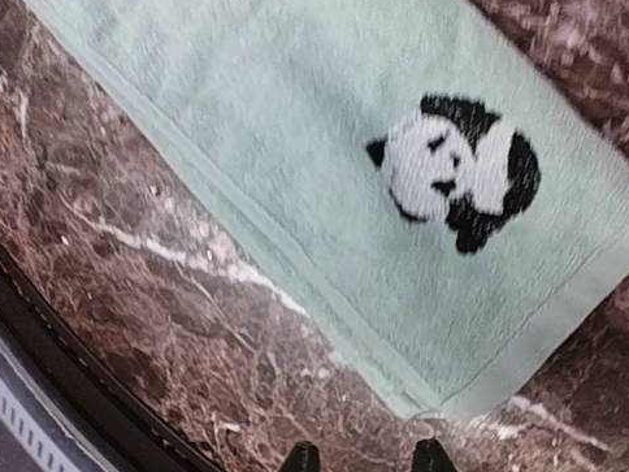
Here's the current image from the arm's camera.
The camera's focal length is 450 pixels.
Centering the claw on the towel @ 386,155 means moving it 7 mm to the right and 45 mm up.
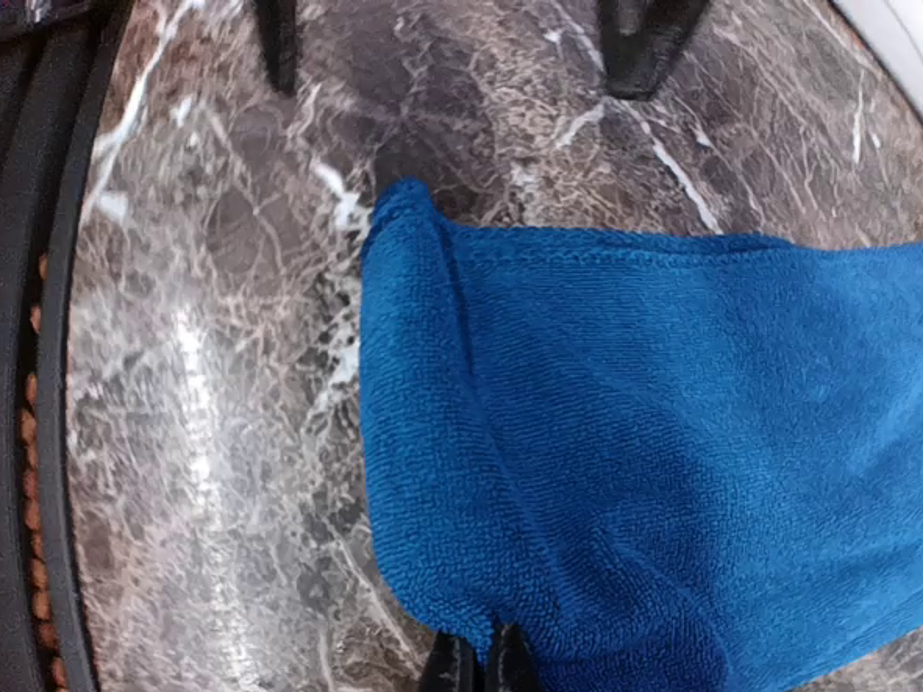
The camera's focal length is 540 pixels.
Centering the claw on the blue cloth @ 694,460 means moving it 54 mm to the right and 14 mm up.
